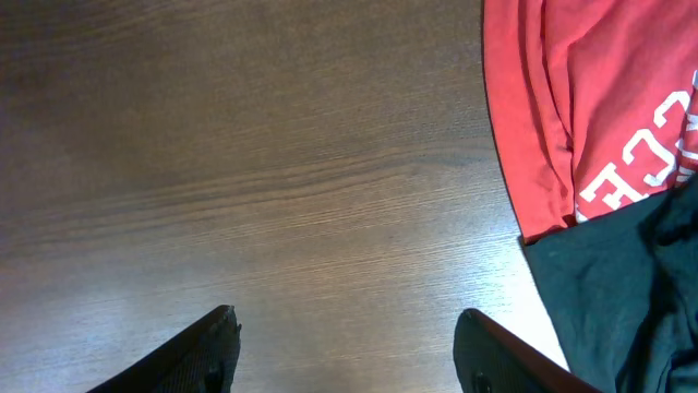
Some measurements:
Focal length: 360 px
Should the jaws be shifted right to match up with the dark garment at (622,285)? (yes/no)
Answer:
yes
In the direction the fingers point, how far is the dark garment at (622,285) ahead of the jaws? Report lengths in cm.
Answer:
18.3 cm
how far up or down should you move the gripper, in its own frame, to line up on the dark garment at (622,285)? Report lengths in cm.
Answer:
13.3 cm down
